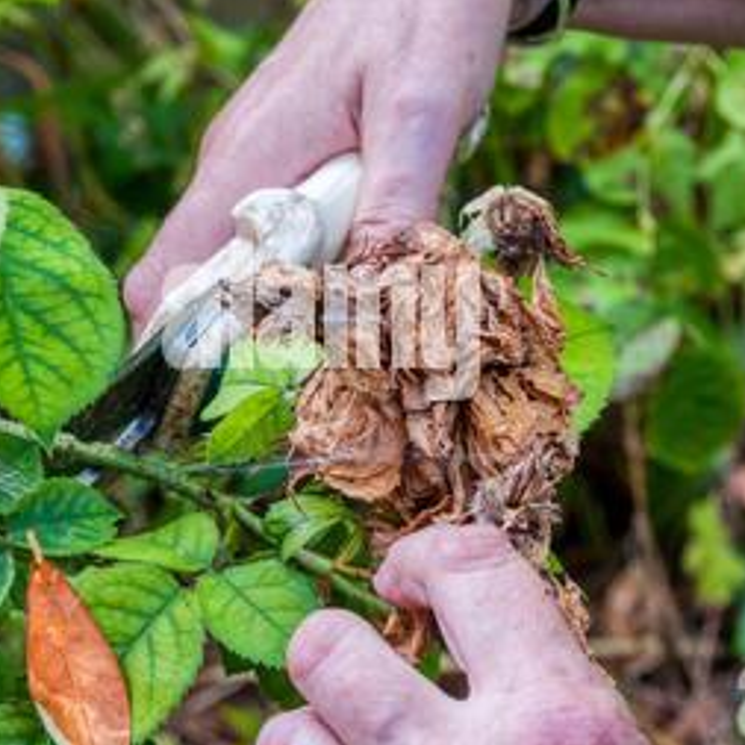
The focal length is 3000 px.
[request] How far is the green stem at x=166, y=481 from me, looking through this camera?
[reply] 85.0 cm
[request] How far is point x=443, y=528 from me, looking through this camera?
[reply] 80.0 cm
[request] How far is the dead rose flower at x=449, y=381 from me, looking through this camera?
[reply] 79.0 cm
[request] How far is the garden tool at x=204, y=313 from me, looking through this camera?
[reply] 86.2 cm
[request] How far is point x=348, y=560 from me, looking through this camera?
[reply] 84.4 cm
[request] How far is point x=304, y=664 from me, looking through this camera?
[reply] 80.2 cm
